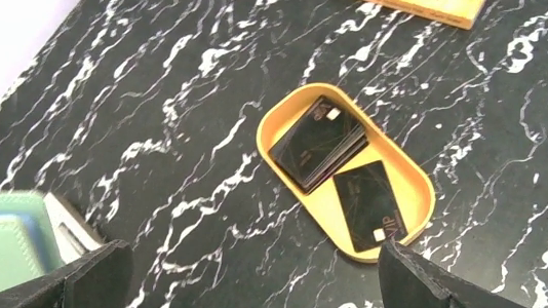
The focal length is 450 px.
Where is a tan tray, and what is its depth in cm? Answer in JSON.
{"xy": [411, 182], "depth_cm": 43.2}
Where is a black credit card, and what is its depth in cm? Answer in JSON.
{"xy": [307, 152], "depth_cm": 45.2}
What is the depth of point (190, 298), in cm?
47.1
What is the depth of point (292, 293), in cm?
44.3
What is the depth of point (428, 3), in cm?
47.1
